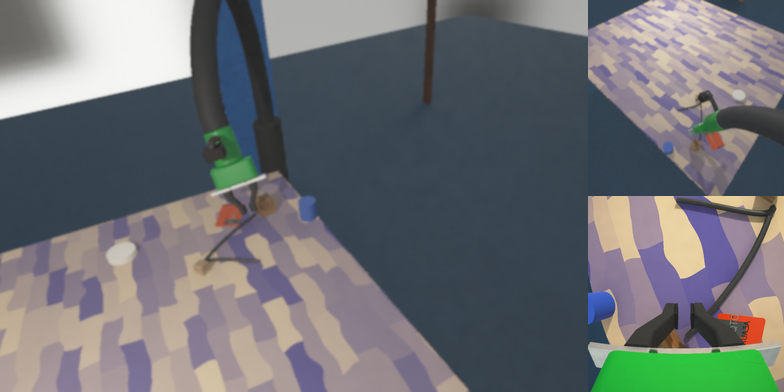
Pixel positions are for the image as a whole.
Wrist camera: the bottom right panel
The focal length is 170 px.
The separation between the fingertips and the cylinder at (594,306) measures 10.3 centimeters.
